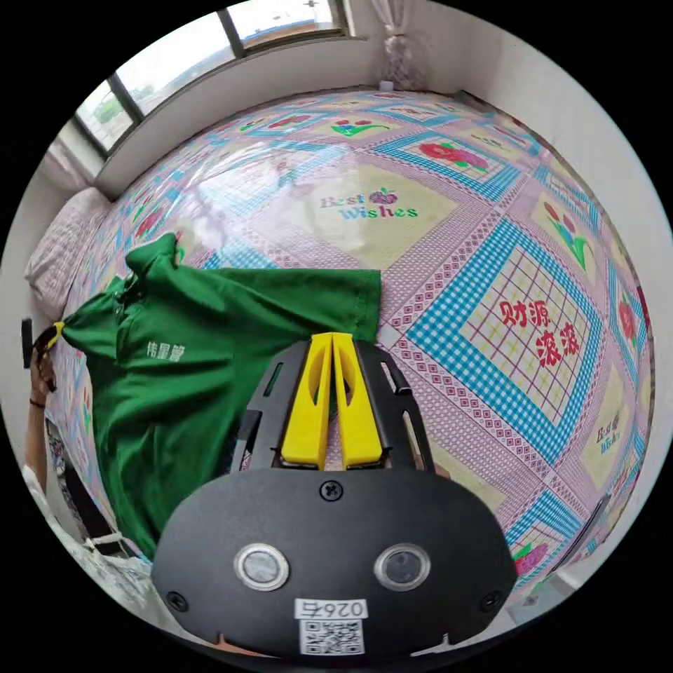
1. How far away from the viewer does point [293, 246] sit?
Depth: 21.4 centimetres.
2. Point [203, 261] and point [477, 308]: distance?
Best guess: 35.0 centimetres.
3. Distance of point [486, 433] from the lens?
Estimated at 13.4 centimetres.
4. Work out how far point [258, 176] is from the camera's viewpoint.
27.9 centimetres from the camera.
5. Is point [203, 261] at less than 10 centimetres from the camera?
no
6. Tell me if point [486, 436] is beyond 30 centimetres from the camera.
no
